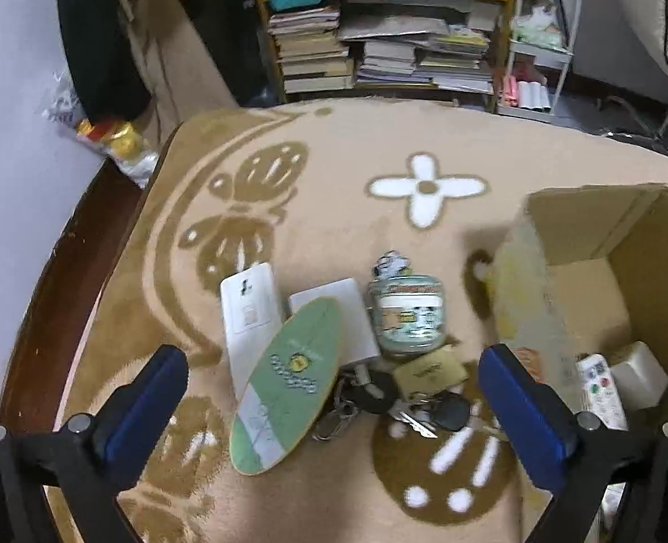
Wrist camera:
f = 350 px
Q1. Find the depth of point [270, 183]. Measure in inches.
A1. 14.4

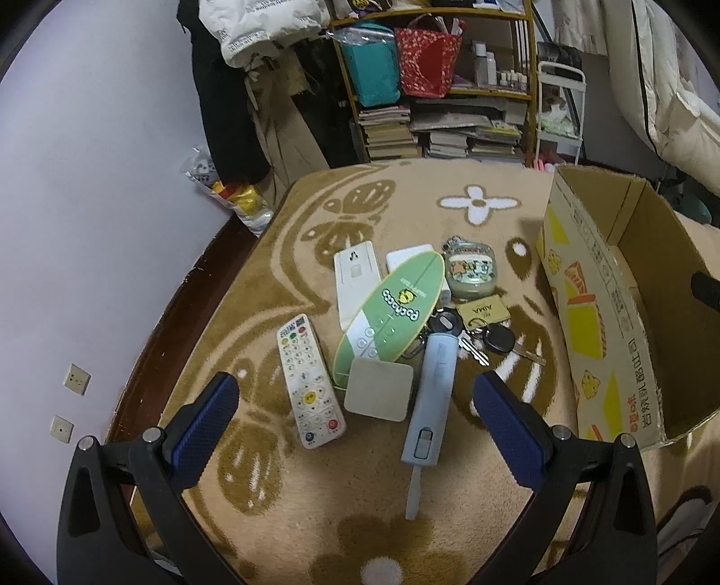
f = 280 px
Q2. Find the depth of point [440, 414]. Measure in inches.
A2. 7.5

